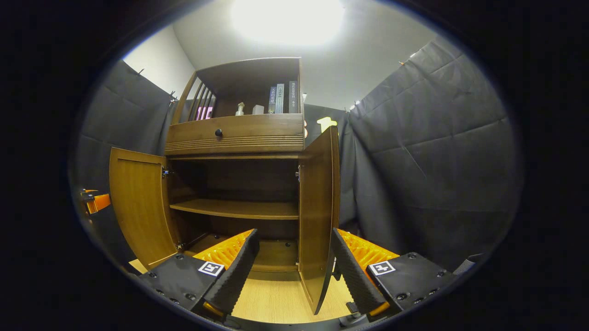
### How much more distant than the spot at column 378, row 265 is the spot at column 405, row 184?
66.5 cm

### How much more distant than the spot at column 218, row 157 is the spot at column 203, row 239?
21.4 cm

### How much more distant than the spot at column 272, row 278 is the spot at column 348, row 186?
76.6 cm

### Estimate how far from the lens the spot at column 356, row 211 is.
112.5 cm

### Measure the straight-line distance from the spot at column 218, row 157 to the spot at column 405, row 184.
99.4 cm

